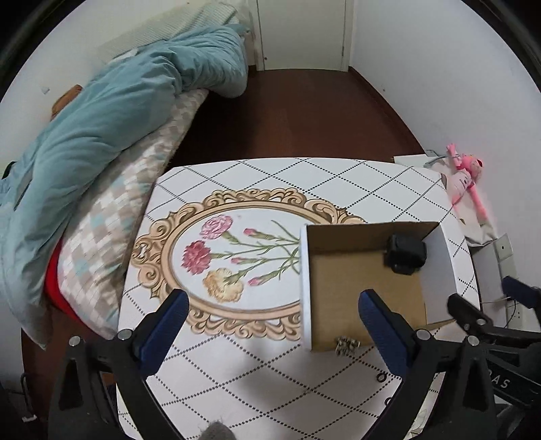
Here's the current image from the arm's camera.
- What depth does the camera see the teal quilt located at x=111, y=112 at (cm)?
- 26.7 centimetres
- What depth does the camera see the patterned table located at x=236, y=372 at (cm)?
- 19.7 centimetres
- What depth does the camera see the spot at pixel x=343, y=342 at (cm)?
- 15.1 centimetres
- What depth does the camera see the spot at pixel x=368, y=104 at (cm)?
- 122.4 centimetres
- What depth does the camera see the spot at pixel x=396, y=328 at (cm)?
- 6.9 centimetres
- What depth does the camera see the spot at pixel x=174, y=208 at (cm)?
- 31.2 centimetres
